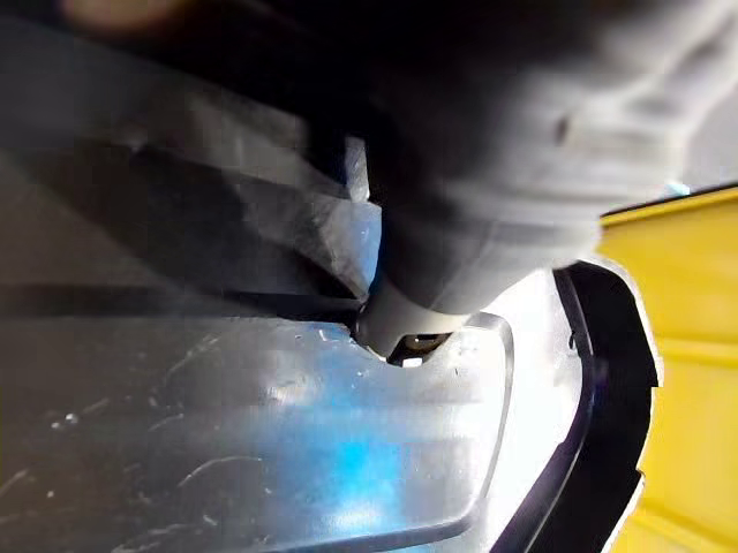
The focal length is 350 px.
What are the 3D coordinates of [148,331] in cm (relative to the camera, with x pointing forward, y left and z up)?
(10.4, 6.9, -1.3)

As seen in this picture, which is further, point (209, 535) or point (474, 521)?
point (474, 521)

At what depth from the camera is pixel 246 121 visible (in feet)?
0.368

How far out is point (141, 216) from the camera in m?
0.103

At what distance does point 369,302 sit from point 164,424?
0.075 m

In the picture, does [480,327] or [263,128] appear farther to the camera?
[480,327]

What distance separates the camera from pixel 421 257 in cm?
8.4

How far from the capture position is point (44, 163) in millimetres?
90

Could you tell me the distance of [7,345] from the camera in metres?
0.088

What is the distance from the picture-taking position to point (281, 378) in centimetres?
12.3

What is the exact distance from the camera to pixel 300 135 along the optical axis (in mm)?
118

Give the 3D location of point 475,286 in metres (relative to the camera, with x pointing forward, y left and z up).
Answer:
(0.088, -0.025, 0.000)

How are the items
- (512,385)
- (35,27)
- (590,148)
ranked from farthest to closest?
(512,385) > (35,27) > (590,148)

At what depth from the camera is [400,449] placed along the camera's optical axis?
0.535ft

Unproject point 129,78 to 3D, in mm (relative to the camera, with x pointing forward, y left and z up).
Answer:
(98, 70, 59)

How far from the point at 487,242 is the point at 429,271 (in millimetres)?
17

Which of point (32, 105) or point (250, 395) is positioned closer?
point (32, 105)

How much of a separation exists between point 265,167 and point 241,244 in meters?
0.027

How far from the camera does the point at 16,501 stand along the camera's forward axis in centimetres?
9.1

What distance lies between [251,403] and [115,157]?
0.282 ft

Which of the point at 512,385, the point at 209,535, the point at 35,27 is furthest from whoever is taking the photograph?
the point at 512,385

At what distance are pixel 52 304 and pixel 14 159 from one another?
37 mm
